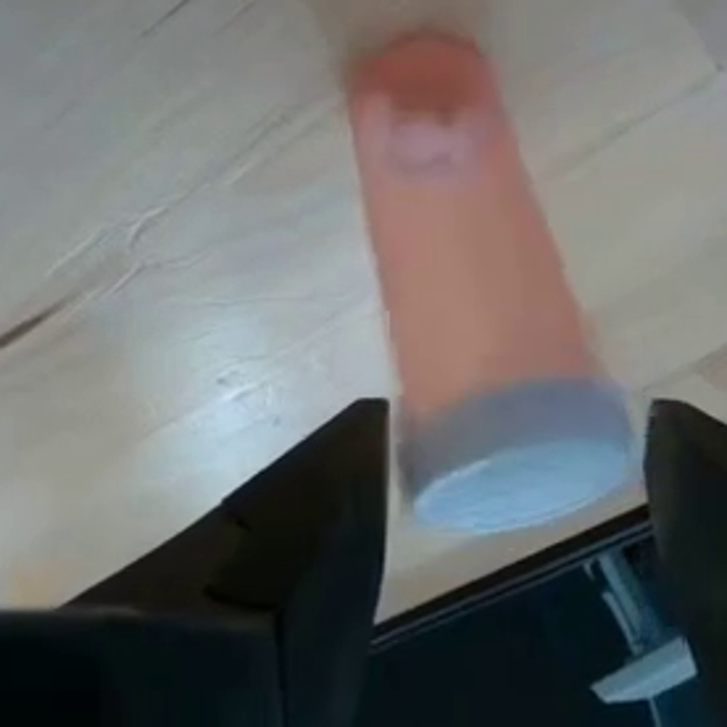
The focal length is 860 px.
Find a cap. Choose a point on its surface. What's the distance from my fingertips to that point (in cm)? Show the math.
Where the fingertips would meet: pixel (518, 437), depth ≈ 11.0 cm
Cap: pixel (509, 462), depth ≈ 9.0 cm
Ahead = object depth − fingertip depth = 9.0 − 11.0 = -2.0 cm
Right of the fingertips ≈ -0.3 cm
Down from the fingertips ≈ -0.1 cm
Straight-line distance = √(ahead² + right² + down²) = √((-2.0)² + (-0.3)² + (-0.1)²) = 2.0 cm
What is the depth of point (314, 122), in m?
0.123
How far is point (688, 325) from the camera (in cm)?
20.3
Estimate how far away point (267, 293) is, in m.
0.153
